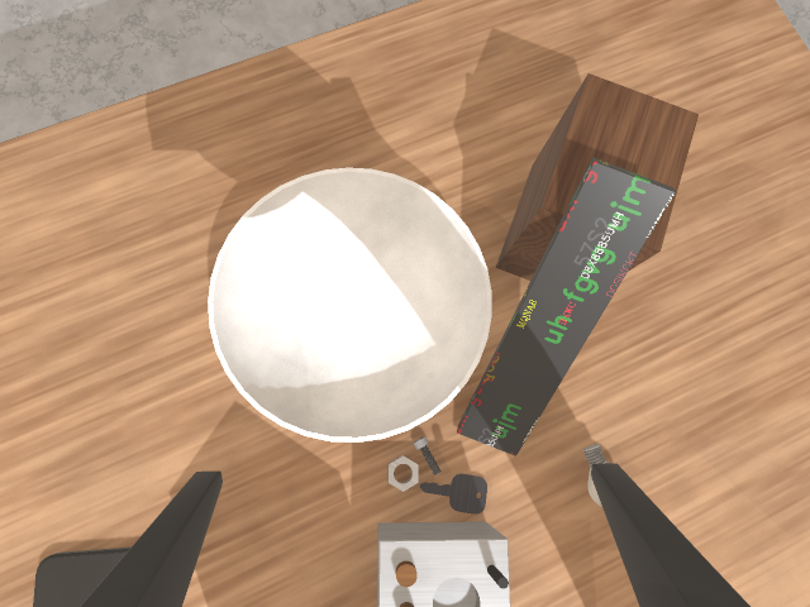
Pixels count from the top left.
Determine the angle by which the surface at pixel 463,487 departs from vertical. 90°
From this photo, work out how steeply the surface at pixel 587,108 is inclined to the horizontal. 0°
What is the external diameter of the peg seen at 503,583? 0.2 in
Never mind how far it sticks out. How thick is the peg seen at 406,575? 0.4 in
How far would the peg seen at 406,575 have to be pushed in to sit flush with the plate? 0.3 in
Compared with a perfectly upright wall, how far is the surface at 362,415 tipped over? 41°
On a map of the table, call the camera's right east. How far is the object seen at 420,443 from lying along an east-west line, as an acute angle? 60°
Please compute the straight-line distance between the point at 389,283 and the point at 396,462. 4.8 in
